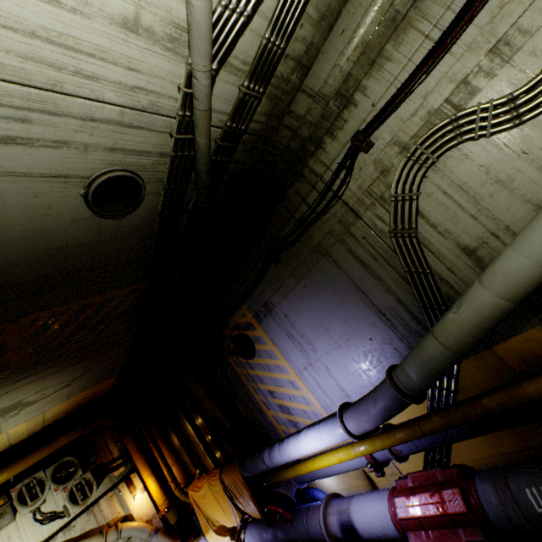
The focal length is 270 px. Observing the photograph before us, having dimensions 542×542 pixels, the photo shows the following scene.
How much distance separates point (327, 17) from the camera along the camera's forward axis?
13.0 ft

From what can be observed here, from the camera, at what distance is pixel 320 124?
507 cm

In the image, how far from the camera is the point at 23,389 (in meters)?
6.62

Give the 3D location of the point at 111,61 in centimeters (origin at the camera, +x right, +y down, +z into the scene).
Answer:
(-161, -211, 273)

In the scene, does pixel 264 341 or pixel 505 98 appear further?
pixel 264 341

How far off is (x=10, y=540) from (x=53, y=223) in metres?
10.7

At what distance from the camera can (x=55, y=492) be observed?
337 inches

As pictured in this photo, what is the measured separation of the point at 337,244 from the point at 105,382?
9.84 metres

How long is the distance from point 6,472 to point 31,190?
10222 millimetres

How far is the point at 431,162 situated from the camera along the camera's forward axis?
4.11 meters

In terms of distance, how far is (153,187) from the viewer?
4.34 metres

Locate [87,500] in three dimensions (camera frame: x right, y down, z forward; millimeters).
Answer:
(-5962, 7477, 8812)

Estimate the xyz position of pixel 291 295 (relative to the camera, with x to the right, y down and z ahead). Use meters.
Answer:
(0.49, 0.57, 6.44)

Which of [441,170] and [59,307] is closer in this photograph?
[441,170]

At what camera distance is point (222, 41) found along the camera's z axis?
10.2 feet

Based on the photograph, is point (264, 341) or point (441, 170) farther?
point (264, 341)

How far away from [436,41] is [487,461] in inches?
262

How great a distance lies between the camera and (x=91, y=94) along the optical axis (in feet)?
9.33

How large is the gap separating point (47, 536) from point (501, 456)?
12463 millimetres

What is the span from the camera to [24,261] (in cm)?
387

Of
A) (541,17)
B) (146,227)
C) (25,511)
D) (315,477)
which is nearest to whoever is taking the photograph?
(541,17)

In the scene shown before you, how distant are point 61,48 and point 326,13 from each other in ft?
11.5

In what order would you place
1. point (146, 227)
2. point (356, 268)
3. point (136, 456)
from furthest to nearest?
point (136, 456) → point (356, 268) → point (146, 227)
